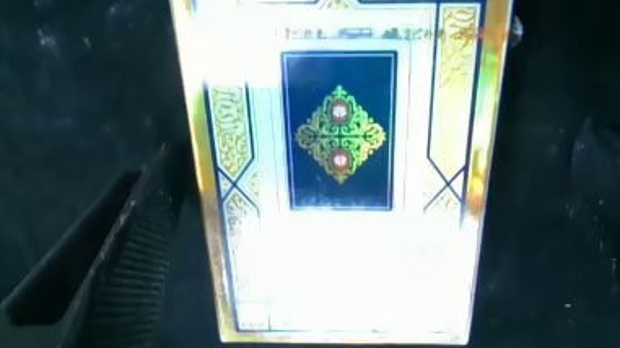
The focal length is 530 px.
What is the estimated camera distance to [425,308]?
122 millimetres

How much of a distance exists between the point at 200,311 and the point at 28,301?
70 millimetres

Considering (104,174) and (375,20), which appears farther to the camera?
(104,174)

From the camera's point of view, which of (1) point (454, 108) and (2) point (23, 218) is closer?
(1) point (454, 108)

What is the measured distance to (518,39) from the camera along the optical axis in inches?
4.32

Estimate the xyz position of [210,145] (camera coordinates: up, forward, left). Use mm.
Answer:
(6, 107, 20)

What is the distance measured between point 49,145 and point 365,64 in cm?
8.0

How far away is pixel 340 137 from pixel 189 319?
0.077 m

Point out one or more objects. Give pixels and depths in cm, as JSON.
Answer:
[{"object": "card box", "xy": [344, 147], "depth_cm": 10.5}]

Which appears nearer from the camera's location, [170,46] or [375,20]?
[375,20]

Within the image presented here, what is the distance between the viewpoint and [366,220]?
0.112 metres

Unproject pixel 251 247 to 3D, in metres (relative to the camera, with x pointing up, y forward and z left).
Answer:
(-0.016, 0.117, 0.013)

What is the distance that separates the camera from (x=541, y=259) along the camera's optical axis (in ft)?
0.436

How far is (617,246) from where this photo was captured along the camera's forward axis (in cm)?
9.9

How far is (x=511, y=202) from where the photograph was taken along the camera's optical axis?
0.415ft

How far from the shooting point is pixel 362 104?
0.100 meters

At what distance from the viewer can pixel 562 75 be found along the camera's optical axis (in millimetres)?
112
